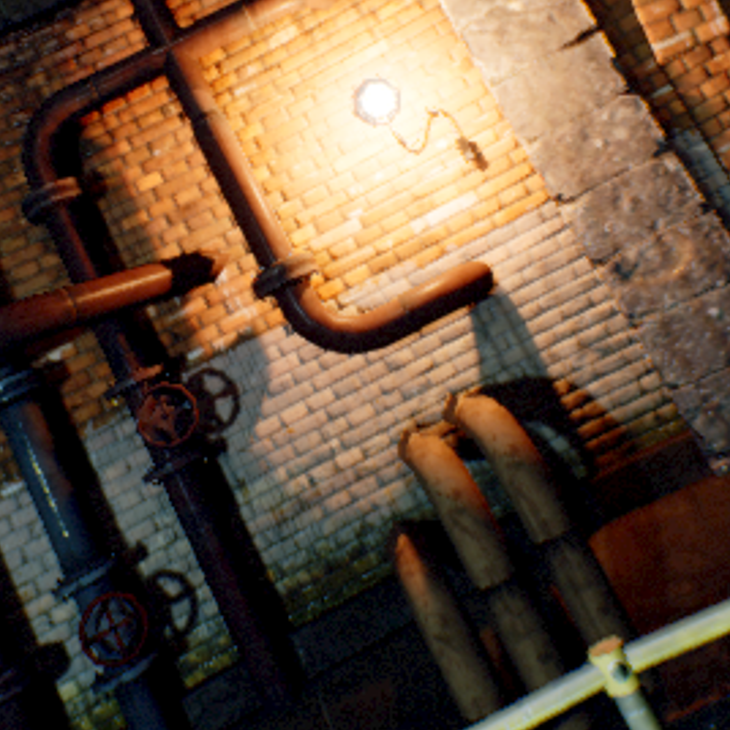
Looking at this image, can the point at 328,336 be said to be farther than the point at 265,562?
No

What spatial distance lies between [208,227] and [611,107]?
8.00 feet

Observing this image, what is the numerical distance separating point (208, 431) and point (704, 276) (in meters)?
2.88

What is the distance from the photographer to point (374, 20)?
202 inches

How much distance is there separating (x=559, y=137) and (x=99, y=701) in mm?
3960

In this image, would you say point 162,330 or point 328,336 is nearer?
point 328,336

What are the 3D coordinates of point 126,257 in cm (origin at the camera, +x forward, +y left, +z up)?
(517, 146, 67)

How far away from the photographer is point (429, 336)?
526 centimetres

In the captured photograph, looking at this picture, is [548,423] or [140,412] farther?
[548,423]

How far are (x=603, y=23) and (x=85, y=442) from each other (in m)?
3.84

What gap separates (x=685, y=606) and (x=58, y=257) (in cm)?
378

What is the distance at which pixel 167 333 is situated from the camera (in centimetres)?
519

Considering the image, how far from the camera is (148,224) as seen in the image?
5.18 meters

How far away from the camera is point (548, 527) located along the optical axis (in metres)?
4.04

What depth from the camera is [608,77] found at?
4.75 metres

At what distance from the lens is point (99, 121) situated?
5.15 metres

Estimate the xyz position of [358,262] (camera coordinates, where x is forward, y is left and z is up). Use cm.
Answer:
(524, 6, 64)

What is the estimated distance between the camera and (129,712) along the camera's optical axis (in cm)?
476

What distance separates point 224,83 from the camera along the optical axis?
5.20 metres

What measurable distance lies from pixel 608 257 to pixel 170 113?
9.00 ft

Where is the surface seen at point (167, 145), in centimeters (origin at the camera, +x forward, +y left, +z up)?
(519, 124, 137)
